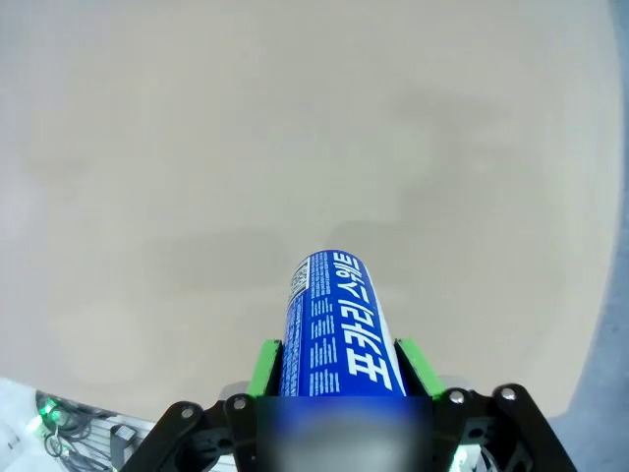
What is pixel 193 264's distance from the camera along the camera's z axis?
30.3cm

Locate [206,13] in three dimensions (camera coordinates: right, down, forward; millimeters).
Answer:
(-86, -184, 234)

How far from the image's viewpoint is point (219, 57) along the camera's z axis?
0.24 meters

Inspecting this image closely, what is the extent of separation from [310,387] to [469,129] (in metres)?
0.22

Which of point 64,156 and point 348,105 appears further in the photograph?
point 64,156

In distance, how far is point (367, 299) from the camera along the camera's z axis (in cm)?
14.9

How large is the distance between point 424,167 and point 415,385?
0.605 feet

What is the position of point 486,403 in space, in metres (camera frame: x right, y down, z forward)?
(0.055, 0.051, 0.095)

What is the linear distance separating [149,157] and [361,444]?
0.918 ft

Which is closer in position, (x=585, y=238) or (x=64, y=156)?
(x=585, y=238)

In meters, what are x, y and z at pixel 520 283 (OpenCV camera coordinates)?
(0.180, 0.036, 0.273)

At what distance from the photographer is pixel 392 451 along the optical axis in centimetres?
7.8

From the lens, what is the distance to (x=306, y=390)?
0.10 metres

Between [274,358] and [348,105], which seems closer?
[274,358]

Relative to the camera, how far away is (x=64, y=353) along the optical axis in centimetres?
36.9

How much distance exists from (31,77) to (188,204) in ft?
0.81

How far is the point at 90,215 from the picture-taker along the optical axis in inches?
11.91

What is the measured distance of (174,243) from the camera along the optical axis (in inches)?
11.78

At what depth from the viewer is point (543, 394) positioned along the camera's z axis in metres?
0.30

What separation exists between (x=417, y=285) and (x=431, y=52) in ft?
0.61

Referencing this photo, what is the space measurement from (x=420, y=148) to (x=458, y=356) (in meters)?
0.19
